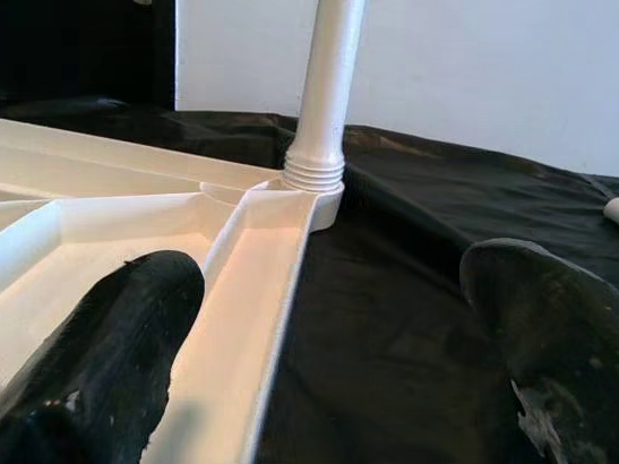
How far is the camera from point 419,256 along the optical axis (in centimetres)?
34.0

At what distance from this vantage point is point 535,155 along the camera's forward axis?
66.4 cm

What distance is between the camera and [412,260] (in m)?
0.34

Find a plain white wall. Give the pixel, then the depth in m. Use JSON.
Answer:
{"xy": [524, 46], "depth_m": 0.613}

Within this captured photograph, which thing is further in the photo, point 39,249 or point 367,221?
point 367,221

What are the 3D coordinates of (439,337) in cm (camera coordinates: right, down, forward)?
(7.3, 6.0, 25.9)

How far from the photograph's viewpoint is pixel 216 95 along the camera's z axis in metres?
0.65

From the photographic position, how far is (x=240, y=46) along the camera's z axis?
2.057ft

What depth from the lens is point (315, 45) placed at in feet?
1.11

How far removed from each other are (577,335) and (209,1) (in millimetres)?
654

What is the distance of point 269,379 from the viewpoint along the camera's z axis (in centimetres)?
17.9

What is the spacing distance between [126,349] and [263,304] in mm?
169

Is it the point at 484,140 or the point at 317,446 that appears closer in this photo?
the point at 317,446

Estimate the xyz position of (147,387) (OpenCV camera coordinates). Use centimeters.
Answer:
(-2.6, 2.5, 7.2)

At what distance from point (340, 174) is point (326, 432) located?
220 millimetres

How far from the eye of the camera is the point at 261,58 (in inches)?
24.80

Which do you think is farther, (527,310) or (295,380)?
(295,380)

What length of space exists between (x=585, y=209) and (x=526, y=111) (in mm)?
205
